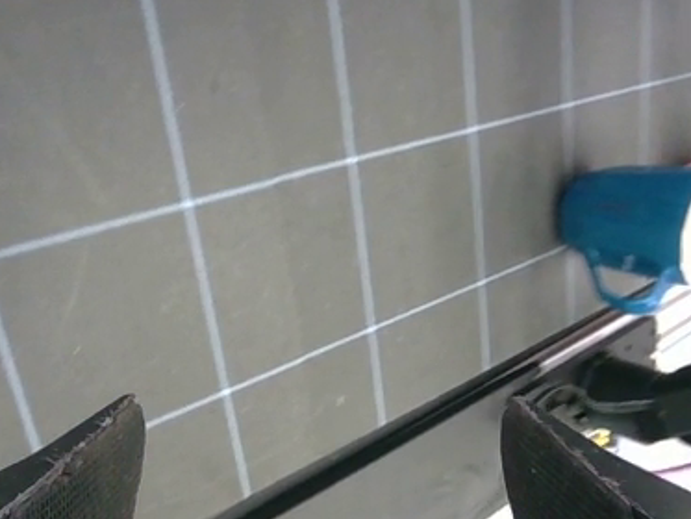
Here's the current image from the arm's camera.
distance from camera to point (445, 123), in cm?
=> 48.0
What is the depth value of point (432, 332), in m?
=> 0.504
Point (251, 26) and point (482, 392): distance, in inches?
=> 12.3
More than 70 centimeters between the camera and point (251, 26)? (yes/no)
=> No.
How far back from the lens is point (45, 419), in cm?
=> 34.6
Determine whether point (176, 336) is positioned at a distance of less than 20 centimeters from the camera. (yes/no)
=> No.
